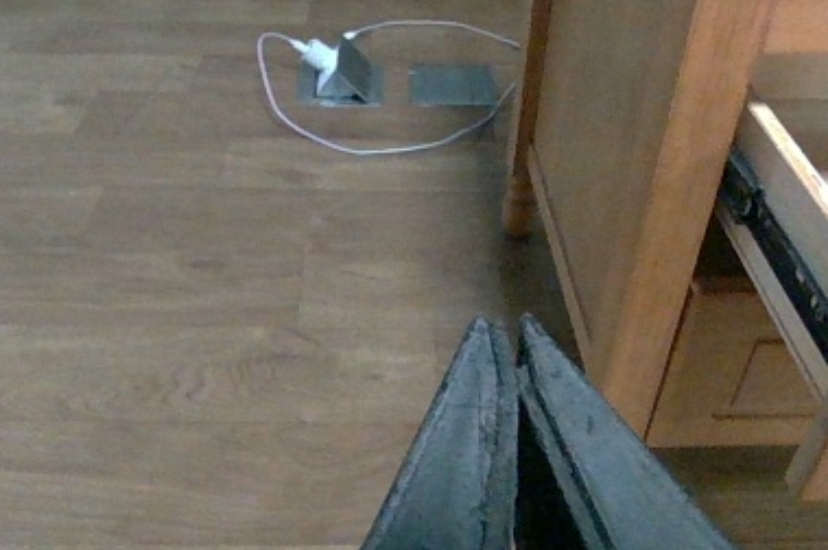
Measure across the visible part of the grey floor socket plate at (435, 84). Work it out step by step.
Physical size ≈ 11.9 cm
Edge pixels: (411, 86), (494, 86)
Size in the image = 494 − 411 = 83 px
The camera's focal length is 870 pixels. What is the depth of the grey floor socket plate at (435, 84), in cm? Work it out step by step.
Distance = focal length × physical size / size in the image = 870 × 11.9 / 83 = 124.7 cm
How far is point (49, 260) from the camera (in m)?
0.920
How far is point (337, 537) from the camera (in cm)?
66.5
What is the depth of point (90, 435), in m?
0.741
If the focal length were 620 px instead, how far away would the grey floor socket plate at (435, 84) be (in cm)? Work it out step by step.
Distance = focal length × physical size / size in the image = 620 × 11.9 / 83 = 88.9 cm
